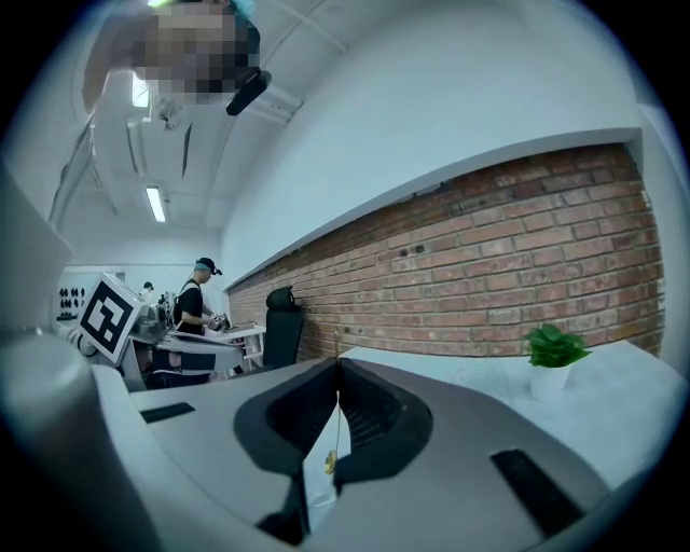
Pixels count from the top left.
Q: In terms of distance to the camera, which is greater: the spot at <331, 176> or the desk located at <250, 333>?
A: desk located at <250, 333>
Q: How far back from the lens is the spot at <406, 173>, in centimeters? No need to be exact. Leave out the unit.
A: 50
Q: Depth of the spot at <199, 208> from the viewer, in centimeters? No need to be exact. Leave out the unit.
A: 263
Q: How far is the spot at <234, 279> from where the picture was taken, in centimeters? No need to be exact. Leave out the unit.
A: 227
